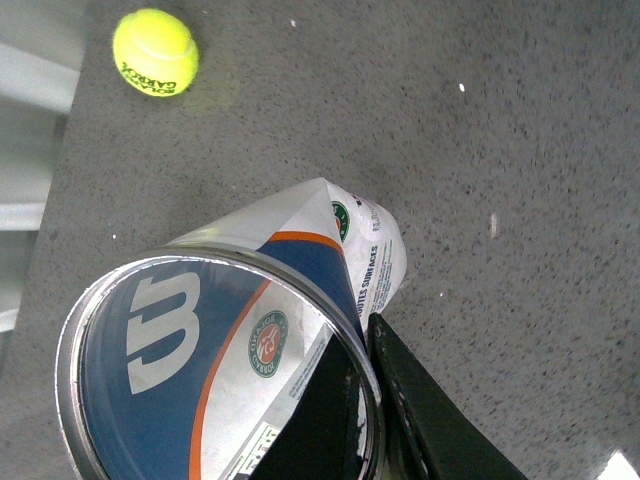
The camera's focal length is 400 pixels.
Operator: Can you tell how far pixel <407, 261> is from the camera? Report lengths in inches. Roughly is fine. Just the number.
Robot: 12
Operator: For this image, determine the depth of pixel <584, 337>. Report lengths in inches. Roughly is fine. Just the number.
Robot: 10
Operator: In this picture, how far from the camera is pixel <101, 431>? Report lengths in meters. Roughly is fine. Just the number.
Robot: 0.09
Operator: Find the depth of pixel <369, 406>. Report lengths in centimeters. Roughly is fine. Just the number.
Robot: 8
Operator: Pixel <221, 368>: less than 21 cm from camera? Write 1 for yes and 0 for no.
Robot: 1
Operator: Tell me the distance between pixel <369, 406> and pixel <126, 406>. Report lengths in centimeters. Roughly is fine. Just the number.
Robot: 6
